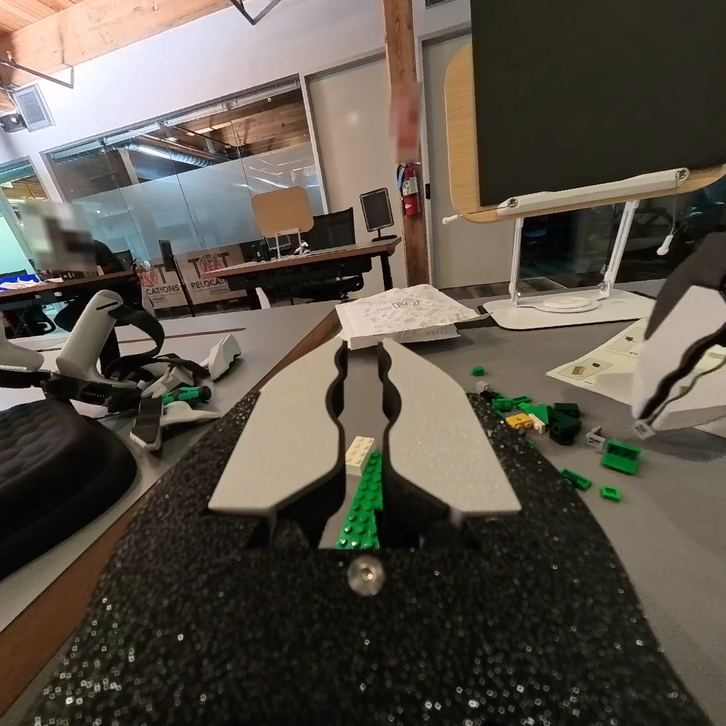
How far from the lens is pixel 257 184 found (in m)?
3.77

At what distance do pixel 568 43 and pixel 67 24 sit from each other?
5509mm

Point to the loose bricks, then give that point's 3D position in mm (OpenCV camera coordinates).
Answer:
[542,416], at (142, 42, 242)

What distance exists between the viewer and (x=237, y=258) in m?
4.22

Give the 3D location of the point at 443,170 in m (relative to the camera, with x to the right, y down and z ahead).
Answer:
(0.884, -2.120, 3.352)

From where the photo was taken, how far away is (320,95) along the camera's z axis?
10.772 ft

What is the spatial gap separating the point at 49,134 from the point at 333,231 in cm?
423.1

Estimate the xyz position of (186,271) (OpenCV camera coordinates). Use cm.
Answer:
(-255.8, -133.0, 441.7)

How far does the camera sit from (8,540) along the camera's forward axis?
157 mm

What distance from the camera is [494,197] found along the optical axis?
16.84 inches

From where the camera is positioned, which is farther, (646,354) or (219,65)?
(219,65)

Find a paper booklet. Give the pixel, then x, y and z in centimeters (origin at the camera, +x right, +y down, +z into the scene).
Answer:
(400, 318), at (5.3, -6.3, 42.9)

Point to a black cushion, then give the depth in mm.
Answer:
[47,471], 175 mm

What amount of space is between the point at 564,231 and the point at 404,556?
4.44m

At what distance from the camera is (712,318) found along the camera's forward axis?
0.18m

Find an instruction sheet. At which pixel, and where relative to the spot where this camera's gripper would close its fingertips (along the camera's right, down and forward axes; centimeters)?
(589, 369), offset (22.9, 1.6, 16.5)

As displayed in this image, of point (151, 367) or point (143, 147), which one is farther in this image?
point (143, 147)

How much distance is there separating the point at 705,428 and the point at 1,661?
0.41m

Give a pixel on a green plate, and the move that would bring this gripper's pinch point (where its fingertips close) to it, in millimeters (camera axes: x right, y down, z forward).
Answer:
[363,499], offset (0, 98, 54)

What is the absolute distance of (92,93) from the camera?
139.82 inches

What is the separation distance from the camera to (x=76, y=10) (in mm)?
3201

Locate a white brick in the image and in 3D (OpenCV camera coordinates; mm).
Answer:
(359, 451), at (-3, 67, 231)
